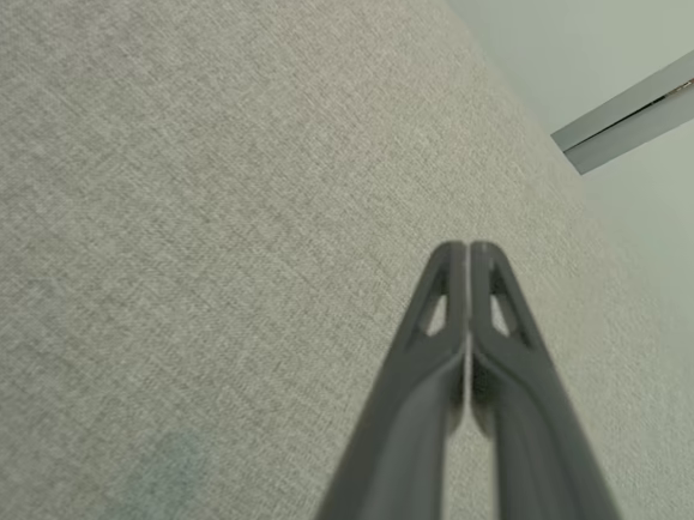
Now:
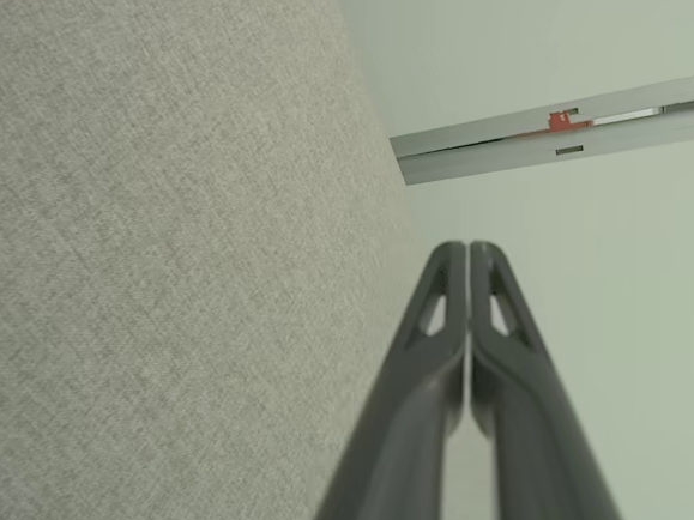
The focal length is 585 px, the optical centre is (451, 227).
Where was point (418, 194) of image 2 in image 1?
[594, 177]
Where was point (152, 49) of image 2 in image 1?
[315, 98]
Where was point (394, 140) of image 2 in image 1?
[556, 134]
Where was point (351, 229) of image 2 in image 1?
[531, 216]
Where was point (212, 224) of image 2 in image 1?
[404, 233]
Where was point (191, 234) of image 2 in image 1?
[389, 244]
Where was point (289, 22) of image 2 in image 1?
[419, 45]
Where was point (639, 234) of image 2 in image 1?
out of view
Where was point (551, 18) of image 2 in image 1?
out of view
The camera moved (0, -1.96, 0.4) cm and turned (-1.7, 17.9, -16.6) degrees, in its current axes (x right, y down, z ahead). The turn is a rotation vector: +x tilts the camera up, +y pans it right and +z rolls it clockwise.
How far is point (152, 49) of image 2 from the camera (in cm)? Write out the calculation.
Match in image 1: (315, 98)
Lens distortion: small
Corrected for the turn = (315, 98) rotated by (1.7, -17.9, 16.6) degrees = (155, -4)
Shift in y = -4 - 49 = -53 px
Pixels from centre = -4 - 227 = -231 px
Depth = (focal length * move down - pixels from centre * move ahead) / shift = (585 * (-1.96) - (-231) * 0.4) / (-53) = (-1146.6 - (-92.4)) / (-53) = -1054.2 / (-53) = 19.9 cm
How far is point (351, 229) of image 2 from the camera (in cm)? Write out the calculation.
Match in image 1: (531, 216)
Lens distortion: small
Corrected for the turn = (531, 216) rotated by (1.7, -17.9, 16.6) degrees = (352, 195)
Shift in y = 195 - 229 = -34 px
Pixels from centre = 195 - 227 = -32 px
Depth = (focal length * move down - pixels from centre * move ahead) / shift = (585 * (-1.96) - (-32) * 0.4) / (-34) = (-1146.6 - (-12.8)) / (-34) = -1133.8 / (-34) = 33.3 cm
